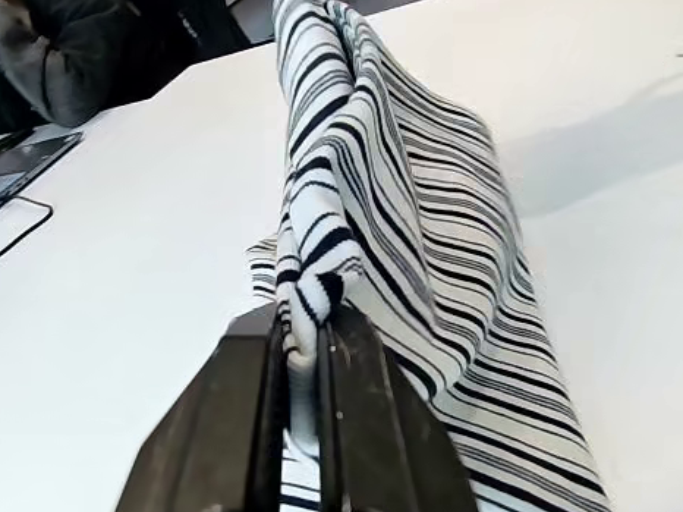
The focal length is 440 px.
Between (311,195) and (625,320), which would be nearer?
(311,195)

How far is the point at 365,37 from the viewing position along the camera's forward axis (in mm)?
165

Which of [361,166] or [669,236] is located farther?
[669,236]

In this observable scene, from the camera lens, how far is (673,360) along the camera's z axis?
18.4 cm

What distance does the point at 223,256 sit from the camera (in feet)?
1.123

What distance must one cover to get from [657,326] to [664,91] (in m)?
0.214

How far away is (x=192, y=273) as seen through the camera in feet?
1.109

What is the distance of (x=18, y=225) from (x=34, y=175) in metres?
0.179

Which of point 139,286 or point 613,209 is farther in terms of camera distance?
point 139,286

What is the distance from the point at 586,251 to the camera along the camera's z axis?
236 mm

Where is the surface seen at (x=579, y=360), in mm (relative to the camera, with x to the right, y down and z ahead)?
(102, 45, 193)

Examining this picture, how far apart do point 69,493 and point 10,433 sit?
0.280 ft

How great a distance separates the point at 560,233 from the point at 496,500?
16.2 cm

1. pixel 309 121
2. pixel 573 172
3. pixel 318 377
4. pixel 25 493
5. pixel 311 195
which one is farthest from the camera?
pixel 573 172

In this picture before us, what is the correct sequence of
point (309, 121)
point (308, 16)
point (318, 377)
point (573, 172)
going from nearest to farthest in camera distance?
point (318, 377)
point (309, 121)
point (308, 16)
point (573, 172)

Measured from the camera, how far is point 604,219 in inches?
9.86

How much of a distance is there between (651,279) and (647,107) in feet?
0.545

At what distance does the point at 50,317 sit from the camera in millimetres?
358

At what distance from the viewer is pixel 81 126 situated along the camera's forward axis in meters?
0.839

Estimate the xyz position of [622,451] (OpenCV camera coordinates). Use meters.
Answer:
(0.103, 0.072, 0.163)

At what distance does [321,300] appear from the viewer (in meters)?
0.082

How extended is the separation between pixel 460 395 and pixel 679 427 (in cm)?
7.9

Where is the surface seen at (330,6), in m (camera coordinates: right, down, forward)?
(-0.005, -0.096, 0.182)
